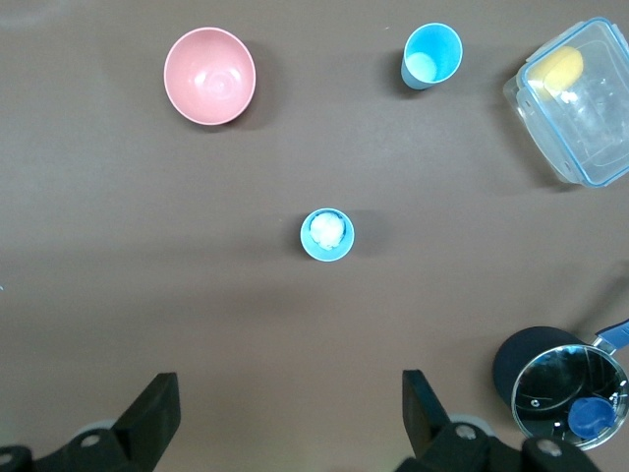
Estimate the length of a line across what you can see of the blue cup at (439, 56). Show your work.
Actual size ≈ 8.7 cm
Endpoints: (403, 56), (462, 56)
Size in the image = 462 − 403 = 59 px
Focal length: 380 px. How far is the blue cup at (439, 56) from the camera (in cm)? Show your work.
Depth = focal length × actual size ÷ size in the image = 380 × 8.7 ÷ 59 = 56.0 cm
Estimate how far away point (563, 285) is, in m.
0.618
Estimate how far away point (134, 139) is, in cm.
61.3
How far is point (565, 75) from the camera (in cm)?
51.8
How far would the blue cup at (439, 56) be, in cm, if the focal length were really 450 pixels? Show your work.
Depth = focal length × actual size ÷ size in the image = 450 × 8.7 ÷ 59 = 66.4 cm
